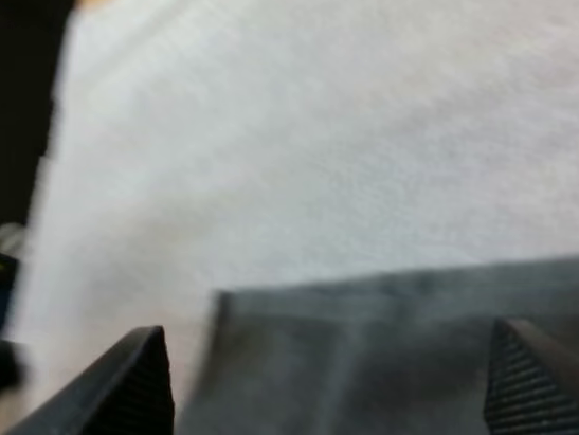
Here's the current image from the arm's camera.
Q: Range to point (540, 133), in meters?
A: approx. 0.28 m
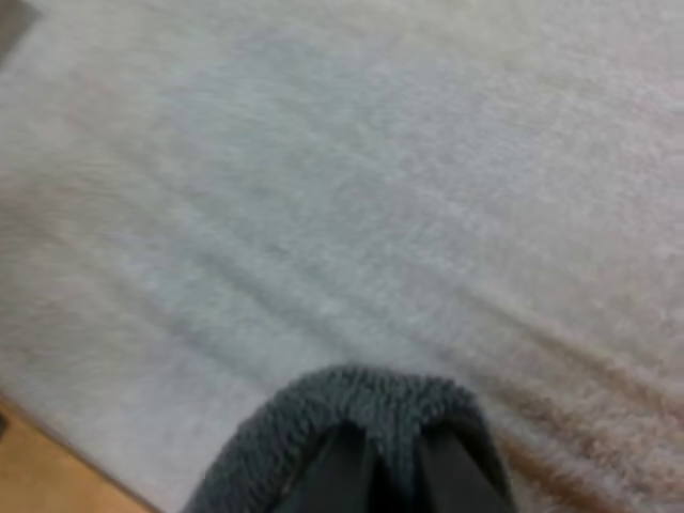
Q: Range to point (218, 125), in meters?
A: approx. 0.46 m
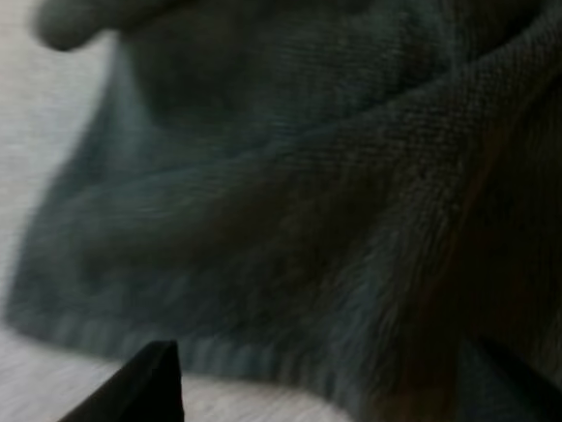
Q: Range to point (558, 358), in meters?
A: approx. 0.18 m
